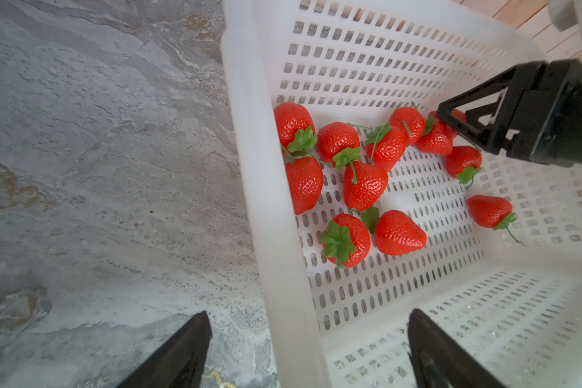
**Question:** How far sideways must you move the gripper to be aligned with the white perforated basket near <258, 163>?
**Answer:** 1.9 cm to the left

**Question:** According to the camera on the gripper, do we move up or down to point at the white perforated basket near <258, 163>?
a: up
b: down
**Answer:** a

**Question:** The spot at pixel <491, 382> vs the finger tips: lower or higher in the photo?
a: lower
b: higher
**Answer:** a

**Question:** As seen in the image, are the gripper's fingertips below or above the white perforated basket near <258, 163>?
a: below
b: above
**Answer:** a

